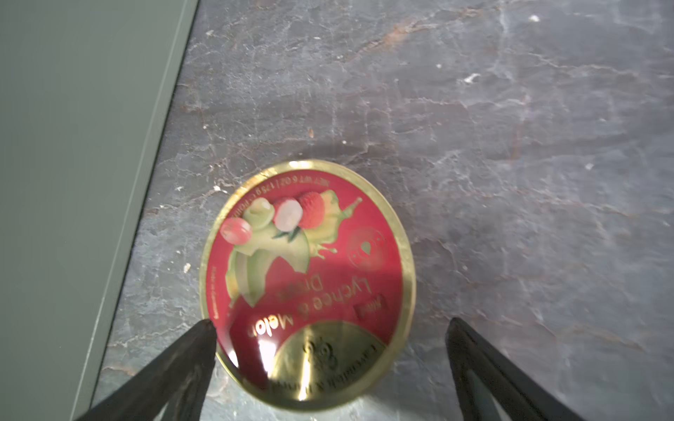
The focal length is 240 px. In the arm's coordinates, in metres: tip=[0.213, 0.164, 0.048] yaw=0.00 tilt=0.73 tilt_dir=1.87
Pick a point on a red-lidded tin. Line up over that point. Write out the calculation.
Red-lidded tin: pixel (307, 282)
Where the gripper would land: (328, 335)
Error right in the picture ≈ -0.009 m
Error up in the picture ≈ 0.018 m
Picture right, in the arm's axes = (cos(yaw), sin(yaw)) = (cos(0.00), sin(0.00)) = (1.000, 0.000)
Picture up, in the arm's axes = (-sin(yaw), cos(yaw)) = (0.000, 1.000)
Move = error right × picture right + error up × picture up = -0.009 × (1.000, 0.000) + 0.018 × (0.000, 1.000) = (-0.009, 0.018) m
New position = tip + move = (0.213, 0.164) + (-0.009, 0.018) = (0.204, 0.182) m
Length of the move = √((-0.009)² + 0.018²) = 0.02012 m
Lined up already (within 0.02 m)? 0.02012 ≥ 0.02, so no
